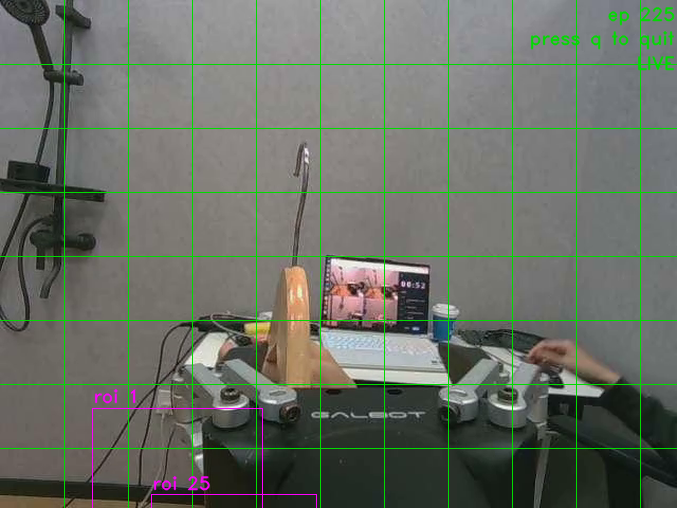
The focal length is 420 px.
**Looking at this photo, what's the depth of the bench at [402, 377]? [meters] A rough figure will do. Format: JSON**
{"value_m": 1.0}

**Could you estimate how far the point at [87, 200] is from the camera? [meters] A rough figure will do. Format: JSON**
{"value_m": 1.3}

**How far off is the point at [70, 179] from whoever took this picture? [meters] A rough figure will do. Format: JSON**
{"value_m": 1.4}

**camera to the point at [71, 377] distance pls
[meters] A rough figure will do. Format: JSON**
{"value_m": 1.5}

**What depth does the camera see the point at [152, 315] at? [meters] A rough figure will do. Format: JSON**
{"value_m": 1.5}

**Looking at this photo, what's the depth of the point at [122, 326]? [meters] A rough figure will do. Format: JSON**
{"value_m": 1.4}

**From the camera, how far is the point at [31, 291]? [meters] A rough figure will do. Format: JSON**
{"value_m": 1.4}

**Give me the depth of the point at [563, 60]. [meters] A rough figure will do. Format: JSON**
{"value_m": 1.5}

